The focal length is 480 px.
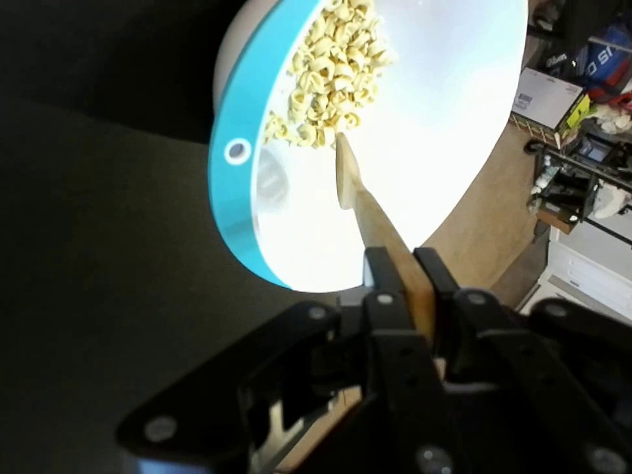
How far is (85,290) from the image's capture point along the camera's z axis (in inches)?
16.99

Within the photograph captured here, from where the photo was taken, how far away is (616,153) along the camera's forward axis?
2587 mm

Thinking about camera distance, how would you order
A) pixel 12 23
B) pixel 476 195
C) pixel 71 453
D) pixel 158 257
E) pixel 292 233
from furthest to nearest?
pixel 476 195 > pixel 71 453 > pixel 158 257 > pixel 292 233 > pixel 12 23

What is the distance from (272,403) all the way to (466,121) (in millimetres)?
418

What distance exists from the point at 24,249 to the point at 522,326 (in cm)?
37.7

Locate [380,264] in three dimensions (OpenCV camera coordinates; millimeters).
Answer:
(21, 9, 153)

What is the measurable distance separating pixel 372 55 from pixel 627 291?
158.52 inches

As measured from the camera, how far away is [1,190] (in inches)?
13.45

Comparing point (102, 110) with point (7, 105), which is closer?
point (7, 105)

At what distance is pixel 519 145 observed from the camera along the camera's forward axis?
264.3 centimetres

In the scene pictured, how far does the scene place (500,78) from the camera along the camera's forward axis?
43.0 centimetres

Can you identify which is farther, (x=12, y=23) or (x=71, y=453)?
(x=71, y=453)

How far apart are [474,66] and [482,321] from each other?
1.236 feet

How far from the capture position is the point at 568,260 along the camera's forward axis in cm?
396.7

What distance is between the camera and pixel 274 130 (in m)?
0.454

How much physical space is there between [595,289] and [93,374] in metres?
4.298

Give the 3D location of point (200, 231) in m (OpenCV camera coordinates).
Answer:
(-0.116, -0.006, 0.485)

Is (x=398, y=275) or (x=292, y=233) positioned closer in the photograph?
(x=398, y=275)

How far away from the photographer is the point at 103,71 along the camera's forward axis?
0.346m

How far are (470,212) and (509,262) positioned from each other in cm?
114.5

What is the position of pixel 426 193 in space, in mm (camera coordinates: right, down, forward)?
(110, -43, 479)

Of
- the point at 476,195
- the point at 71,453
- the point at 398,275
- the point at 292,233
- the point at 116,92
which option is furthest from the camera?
the point at 476,195

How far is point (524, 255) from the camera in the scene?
376.1cm
